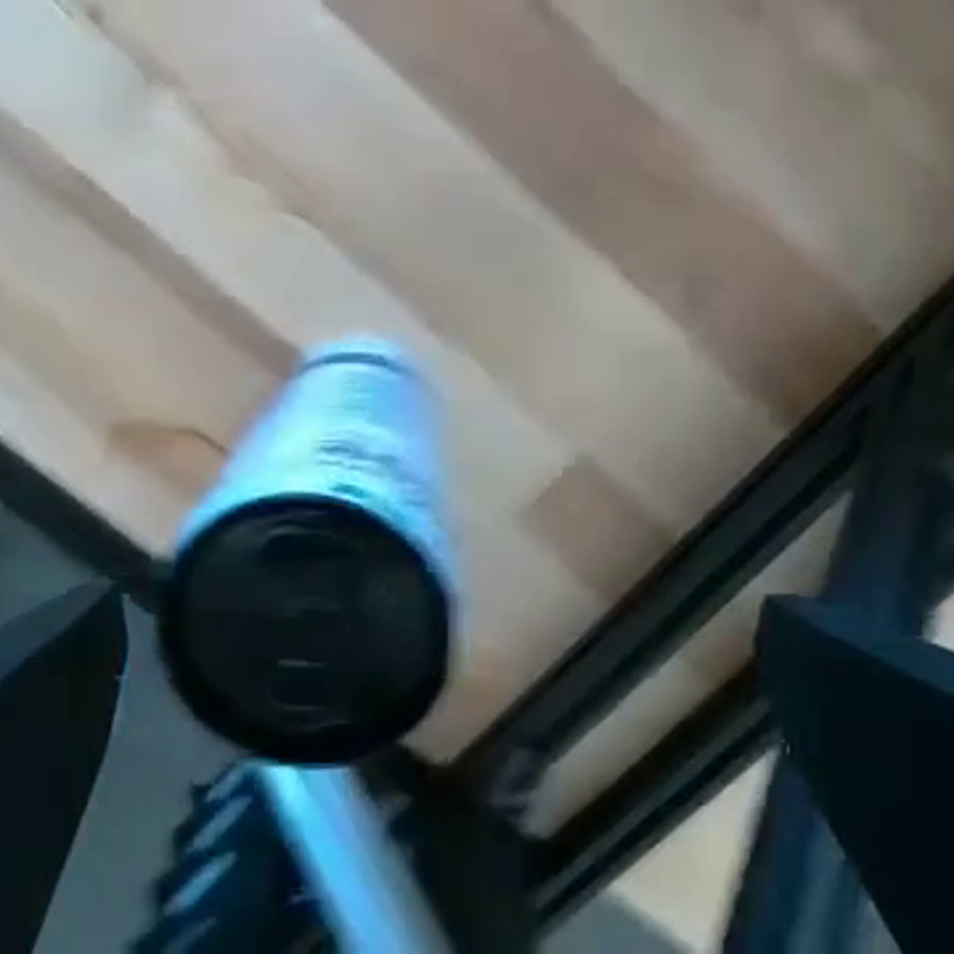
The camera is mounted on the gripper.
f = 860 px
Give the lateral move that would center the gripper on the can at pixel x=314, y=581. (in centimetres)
2.2 centimetres to the left
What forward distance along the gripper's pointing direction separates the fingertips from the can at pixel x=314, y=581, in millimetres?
40 millimetres
